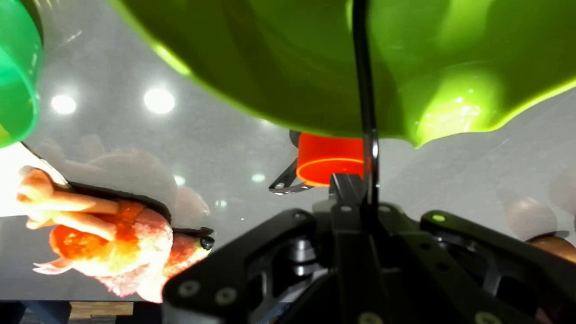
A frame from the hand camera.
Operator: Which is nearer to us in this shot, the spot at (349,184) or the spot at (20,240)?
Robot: The spot at (349,184).
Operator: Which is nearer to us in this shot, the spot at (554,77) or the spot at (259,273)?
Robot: The spot at (259,273).
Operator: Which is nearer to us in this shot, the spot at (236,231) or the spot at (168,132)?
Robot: The spot at (168,132).
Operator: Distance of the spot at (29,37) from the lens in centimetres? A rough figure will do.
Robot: About 17 centimeters.
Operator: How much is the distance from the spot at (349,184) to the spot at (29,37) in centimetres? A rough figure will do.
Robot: About 18 centimeters.
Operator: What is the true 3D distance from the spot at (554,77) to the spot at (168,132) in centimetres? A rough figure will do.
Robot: About 23 centimeters.
